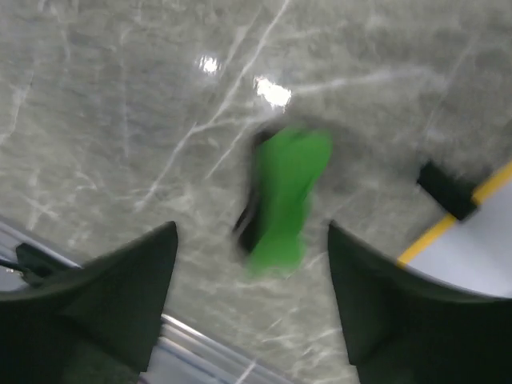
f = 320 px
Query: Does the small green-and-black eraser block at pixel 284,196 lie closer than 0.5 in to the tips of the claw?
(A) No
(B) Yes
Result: (A)
